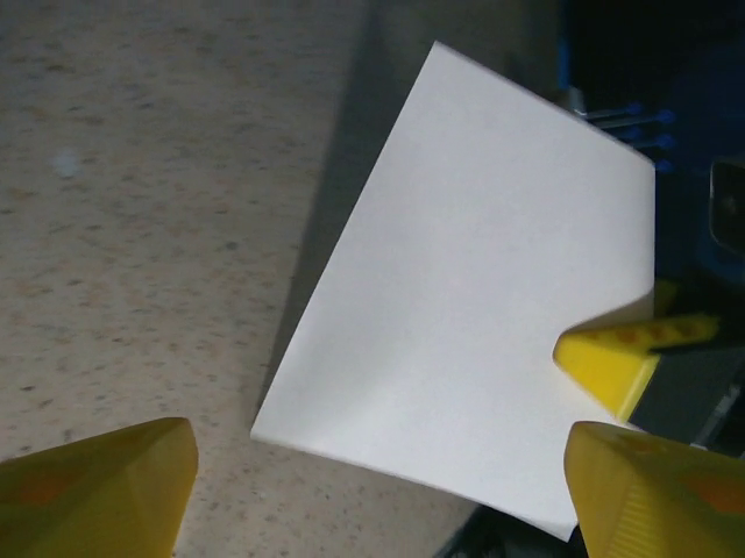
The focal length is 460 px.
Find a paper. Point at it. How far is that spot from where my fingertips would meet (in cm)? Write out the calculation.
Where the fingertips would meet: pixel (378, 444), depth ≈ 9.3 cm
Paper: pixel (501, 229), depth ≈ 18.9 cm
Ahead = object depth - fingertip depth = 18.9 - 9.3 = 9.6 cm
Right of the fingertips ≈ 5.2 cm
Down from the fingertips ≈ -5.5 cm
Distance = √(ahead² + right² + down²) = √(9.6² + 5.2² + (-5.5)²) = 12.2 cm
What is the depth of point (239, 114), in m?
0.213
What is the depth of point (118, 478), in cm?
6.9
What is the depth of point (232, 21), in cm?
20.9
